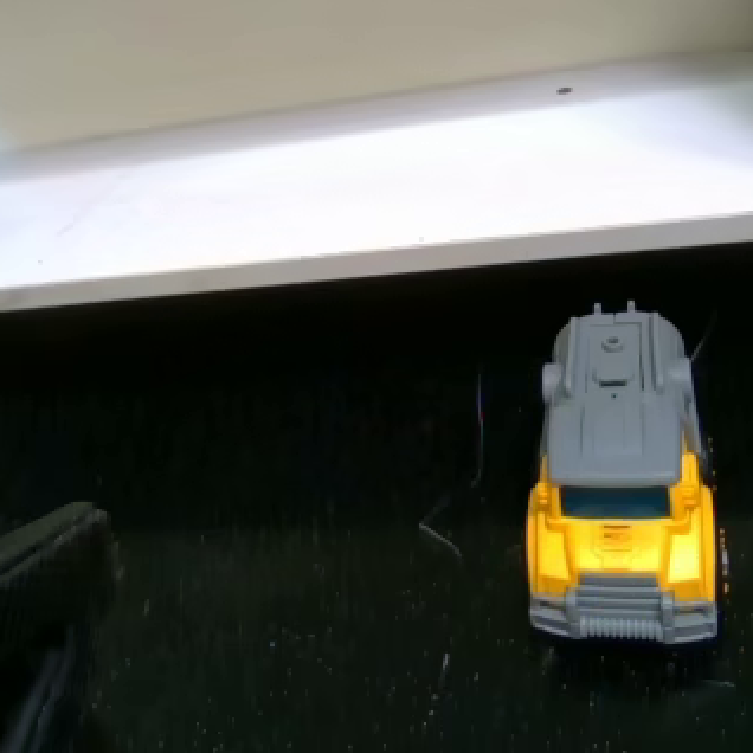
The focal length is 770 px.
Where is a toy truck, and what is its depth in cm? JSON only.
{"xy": [623, 562], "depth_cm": 22.6}
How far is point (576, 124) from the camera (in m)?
0.378
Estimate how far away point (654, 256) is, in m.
0.429
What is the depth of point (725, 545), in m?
0.272
